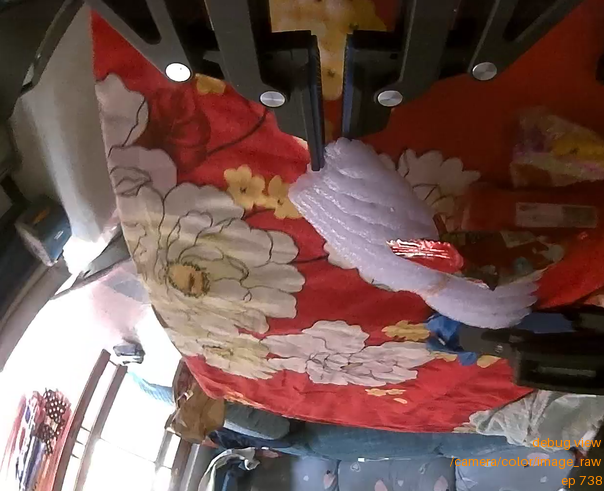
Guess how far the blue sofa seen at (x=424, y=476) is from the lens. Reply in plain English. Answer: I'd say 166.8 centimetres.
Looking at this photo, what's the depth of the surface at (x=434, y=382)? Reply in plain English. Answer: I'd estimate 29.2 centimetres.
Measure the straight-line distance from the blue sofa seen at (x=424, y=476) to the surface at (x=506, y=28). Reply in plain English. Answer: I get 258.1 centimetres.
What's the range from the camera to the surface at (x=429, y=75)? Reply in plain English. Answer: Looks like 6.2 centimetres.
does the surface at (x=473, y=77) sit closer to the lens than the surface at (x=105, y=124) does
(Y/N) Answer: Y.
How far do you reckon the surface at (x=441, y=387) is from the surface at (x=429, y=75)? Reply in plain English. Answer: Best guess: 32.4 centimetres.
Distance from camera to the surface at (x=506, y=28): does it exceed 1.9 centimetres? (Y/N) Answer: Y.
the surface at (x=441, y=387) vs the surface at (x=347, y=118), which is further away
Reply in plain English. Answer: The surface at (x=441, y=387) is more distant.
